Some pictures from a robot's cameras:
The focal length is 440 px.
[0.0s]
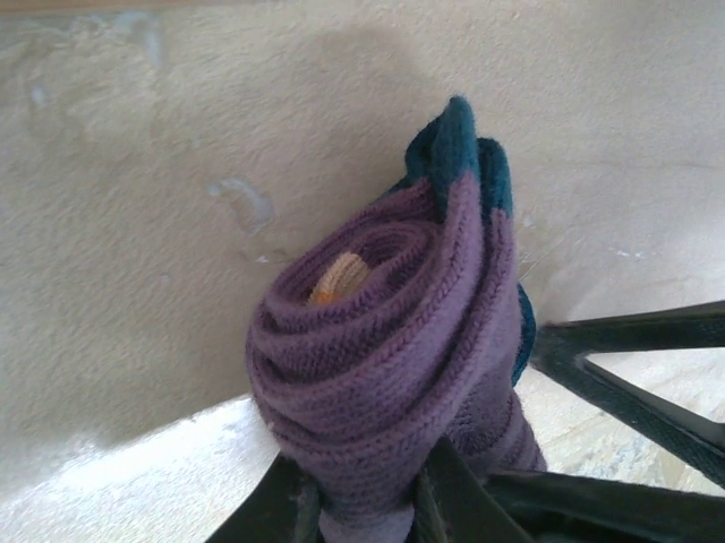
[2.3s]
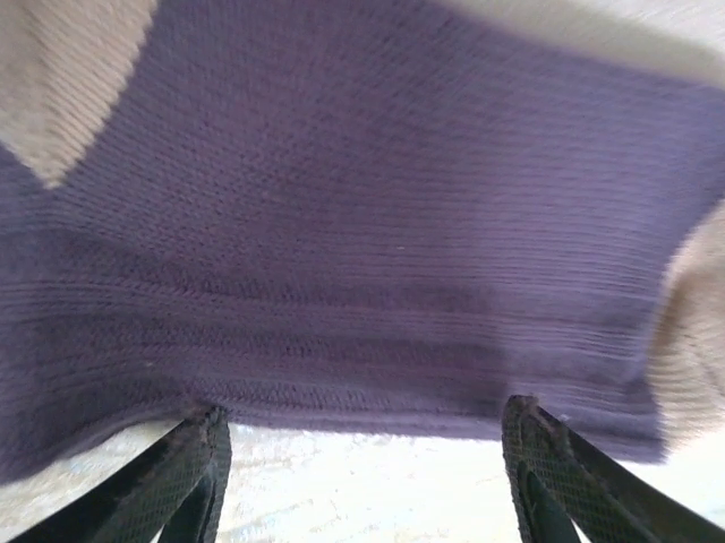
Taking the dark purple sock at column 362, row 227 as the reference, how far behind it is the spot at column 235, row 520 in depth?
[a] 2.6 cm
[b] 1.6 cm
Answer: a
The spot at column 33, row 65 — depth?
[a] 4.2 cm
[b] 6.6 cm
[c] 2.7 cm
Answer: b
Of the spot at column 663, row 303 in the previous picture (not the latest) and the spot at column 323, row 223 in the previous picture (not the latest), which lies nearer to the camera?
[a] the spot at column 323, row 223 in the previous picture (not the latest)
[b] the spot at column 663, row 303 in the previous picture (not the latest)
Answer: a
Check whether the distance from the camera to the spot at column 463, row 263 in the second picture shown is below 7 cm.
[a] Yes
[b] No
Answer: b
